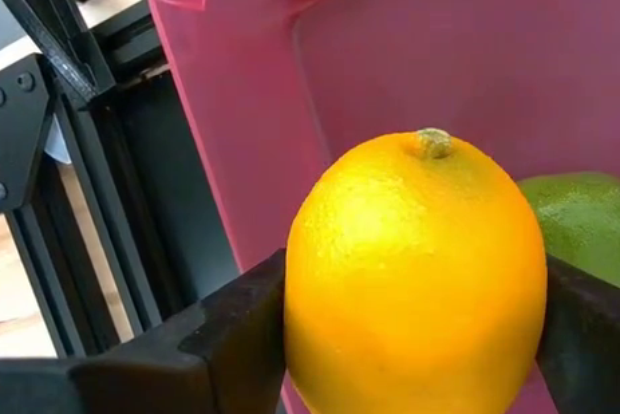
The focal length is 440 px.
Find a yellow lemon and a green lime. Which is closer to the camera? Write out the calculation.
Yellow lemon: pixel (418, 282), depth ≈ 7.3 cm
Green lime: pixel (599, 225), depth ≈ 11.8 cm
Depths: 7.3 < 11.8
Closer to the camera: yellow lemon
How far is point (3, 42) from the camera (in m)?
0.227
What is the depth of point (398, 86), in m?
0.166
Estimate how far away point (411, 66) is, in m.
0.164
